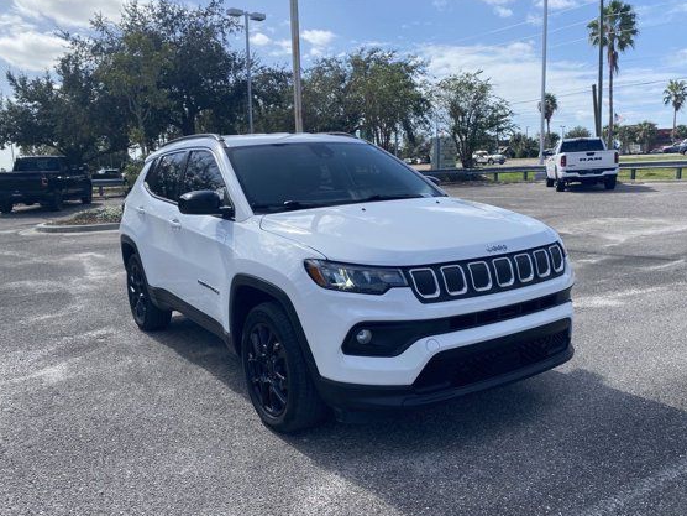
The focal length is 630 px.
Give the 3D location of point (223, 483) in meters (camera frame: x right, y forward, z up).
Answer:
(-0.64, 3.31, -1.19)

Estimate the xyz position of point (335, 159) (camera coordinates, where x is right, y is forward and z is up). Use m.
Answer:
(-0.06, 4.86, 0.76)

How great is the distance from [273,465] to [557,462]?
1.55 meters

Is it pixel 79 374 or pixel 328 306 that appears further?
pixel 79 374

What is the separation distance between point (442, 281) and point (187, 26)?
114 feet

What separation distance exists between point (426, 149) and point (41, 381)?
128ft

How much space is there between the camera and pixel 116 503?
3.15 meters

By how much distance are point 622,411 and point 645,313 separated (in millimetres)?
2631

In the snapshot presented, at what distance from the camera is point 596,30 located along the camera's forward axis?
4342 cm

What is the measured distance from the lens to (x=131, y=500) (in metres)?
3.17

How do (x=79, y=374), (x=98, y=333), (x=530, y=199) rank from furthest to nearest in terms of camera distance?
(x=530, y=199) > (x=98, y=333) > (x=79, y=374)

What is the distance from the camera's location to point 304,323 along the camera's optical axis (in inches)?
134

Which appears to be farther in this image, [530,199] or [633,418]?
[530,199]

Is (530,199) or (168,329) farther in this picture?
(530,199)

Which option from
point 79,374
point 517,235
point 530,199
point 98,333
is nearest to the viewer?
point 517,235

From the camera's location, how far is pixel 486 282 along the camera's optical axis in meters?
3.40

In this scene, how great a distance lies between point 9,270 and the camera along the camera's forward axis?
10380mm

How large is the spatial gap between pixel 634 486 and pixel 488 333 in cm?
103

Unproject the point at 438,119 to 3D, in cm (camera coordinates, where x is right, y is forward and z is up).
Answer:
(544, 3637, 796)

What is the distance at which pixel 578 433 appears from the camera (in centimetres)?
372

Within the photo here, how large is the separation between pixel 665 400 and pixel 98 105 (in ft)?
112

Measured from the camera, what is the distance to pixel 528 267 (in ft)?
11.9

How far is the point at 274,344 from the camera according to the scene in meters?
3.76
